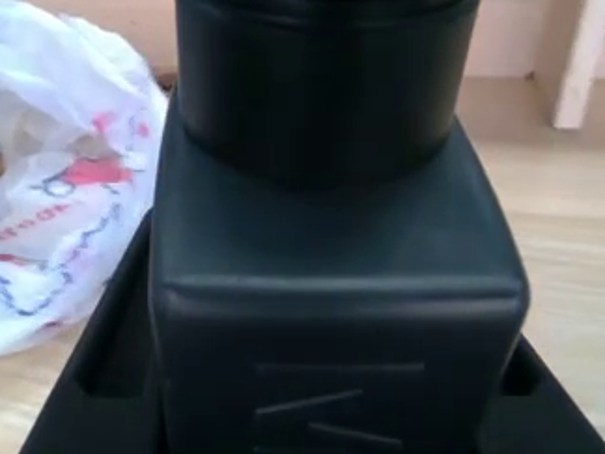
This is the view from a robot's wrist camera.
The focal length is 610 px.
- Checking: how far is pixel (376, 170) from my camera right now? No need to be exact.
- 3 inches
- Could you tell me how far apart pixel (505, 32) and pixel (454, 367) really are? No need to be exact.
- 20 inches
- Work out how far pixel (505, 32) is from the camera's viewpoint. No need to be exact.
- 21 inches
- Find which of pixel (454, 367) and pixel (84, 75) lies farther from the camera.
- Pixel (84, 75)
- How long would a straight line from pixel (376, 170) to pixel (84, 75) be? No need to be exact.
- 16 inches
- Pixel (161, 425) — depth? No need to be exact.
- 3 inches
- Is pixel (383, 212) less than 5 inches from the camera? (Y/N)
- Y
